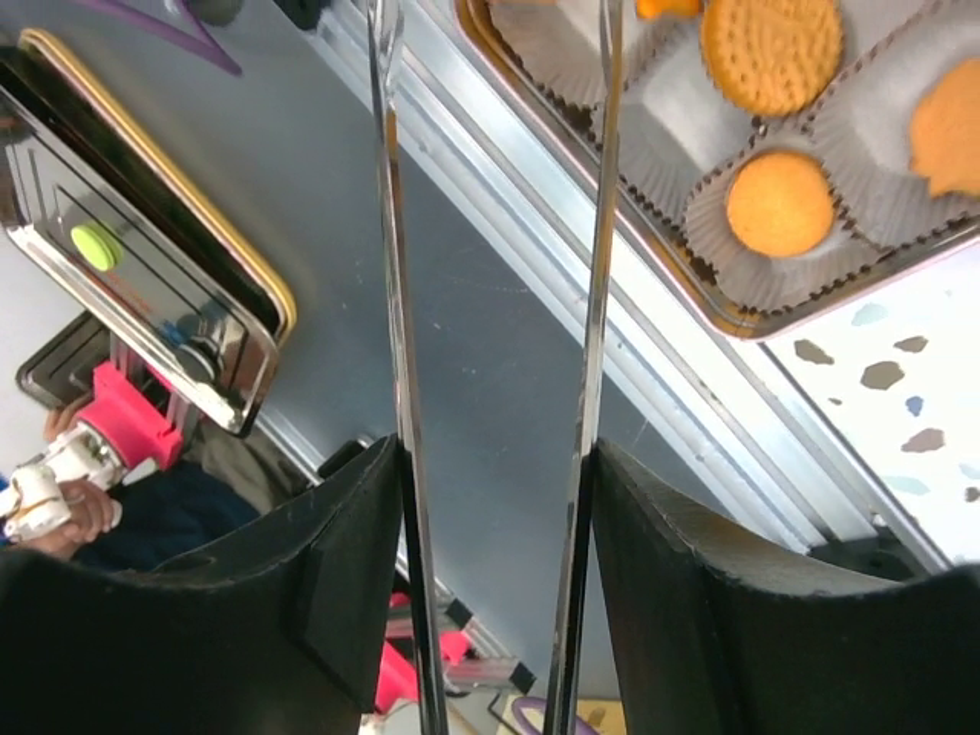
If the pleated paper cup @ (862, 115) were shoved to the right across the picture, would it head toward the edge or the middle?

the edge

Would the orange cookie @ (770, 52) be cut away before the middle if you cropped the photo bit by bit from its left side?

no

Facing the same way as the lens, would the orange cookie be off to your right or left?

right

